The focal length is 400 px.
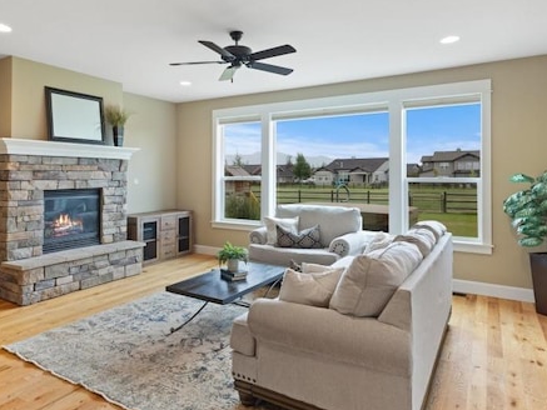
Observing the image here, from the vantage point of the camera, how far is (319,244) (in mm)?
5008

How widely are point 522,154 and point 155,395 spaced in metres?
4.40

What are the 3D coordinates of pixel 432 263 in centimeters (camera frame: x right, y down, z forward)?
(97, 35, 262)

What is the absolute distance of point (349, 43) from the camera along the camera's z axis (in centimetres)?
386

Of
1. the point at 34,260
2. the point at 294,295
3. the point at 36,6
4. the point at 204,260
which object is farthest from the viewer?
the point at 204,260

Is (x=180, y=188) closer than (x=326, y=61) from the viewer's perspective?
No

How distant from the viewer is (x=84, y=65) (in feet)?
14.6

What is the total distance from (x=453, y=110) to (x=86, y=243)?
16.0ft

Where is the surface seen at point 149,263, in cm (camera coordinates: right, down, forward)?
(-187, 86, 590)

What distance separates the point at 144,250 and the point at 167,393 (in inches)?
143

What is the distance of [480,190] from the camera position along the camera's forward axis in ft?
16.1

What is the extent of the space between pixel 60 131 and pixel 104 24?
1.88 metres

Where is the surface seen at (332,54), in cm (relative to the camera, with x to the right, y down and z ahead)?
(62, -161, 421)

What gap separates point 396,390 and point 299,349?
48 centimetres

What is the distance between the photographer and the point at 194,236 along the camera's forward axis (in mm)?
6841

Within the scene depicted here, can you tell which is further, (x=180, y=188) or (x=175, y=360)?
(x=180, y=188)

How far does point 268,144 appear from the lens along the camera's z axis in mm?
6173

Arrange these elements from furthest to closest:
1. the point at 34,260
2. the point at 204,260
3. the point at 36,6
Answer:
1. the point at 204,260
2. the point at 34,260
3. the point at 36,6

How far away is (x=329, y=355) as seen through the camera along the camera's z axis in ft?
6.90

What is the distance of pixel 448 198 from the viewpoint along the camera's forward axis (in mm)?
5133

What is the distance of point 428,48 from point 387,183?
6.12 feet

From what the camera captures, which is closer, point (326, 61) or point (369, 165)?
point (326, 61)

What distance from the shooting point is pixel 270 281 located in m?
3.63
